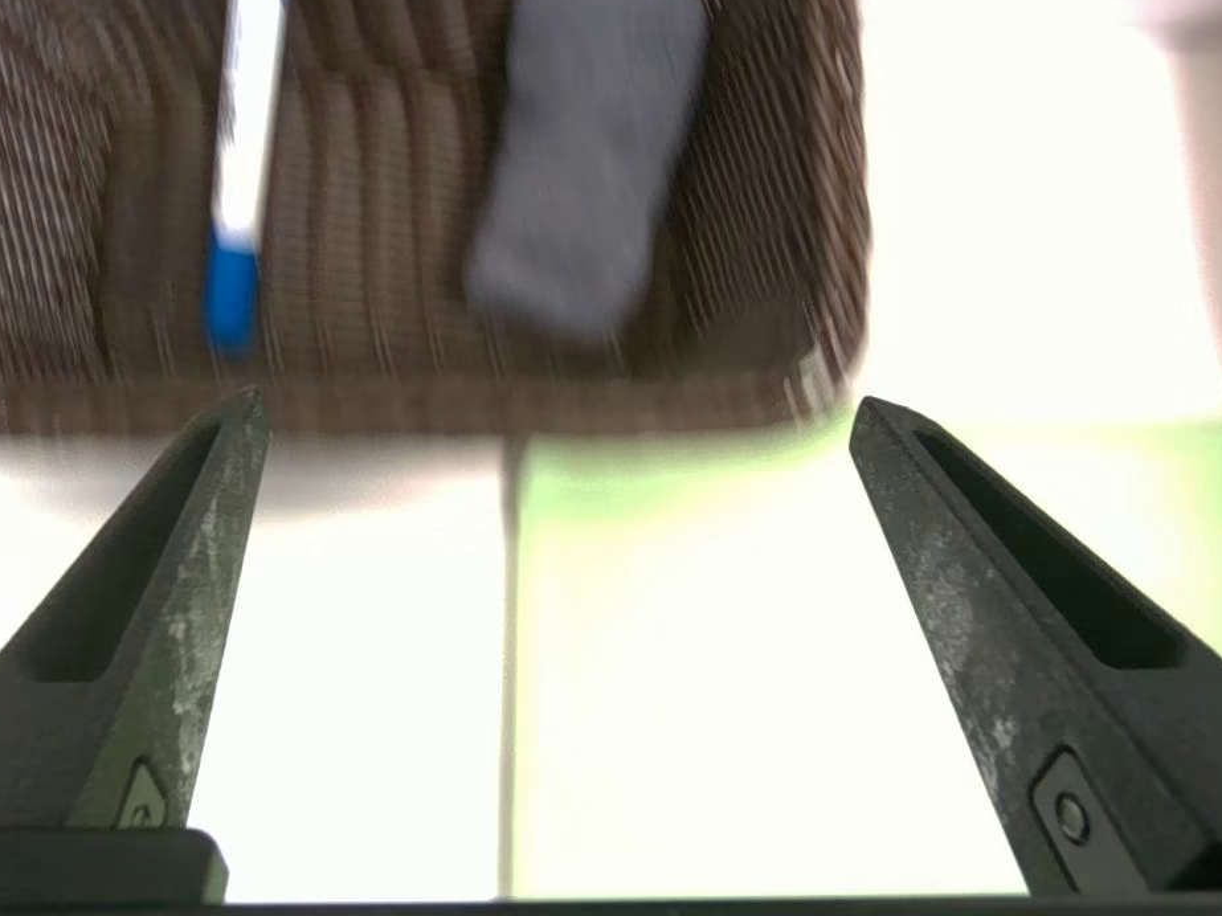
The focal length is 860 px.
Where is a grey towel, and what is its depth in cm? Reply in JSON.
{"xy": [611, 20], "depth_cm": 27.9}
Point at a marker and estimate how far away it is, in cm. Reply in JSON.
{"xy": [246, 93], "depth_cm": 28.5}
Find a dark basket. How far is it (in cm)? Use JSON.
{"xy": [16, 143], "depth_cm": 30.0}
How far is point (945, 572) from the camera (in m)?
0.100
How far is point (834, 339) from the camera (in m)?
0.228
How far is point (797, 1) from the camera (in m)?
0.252
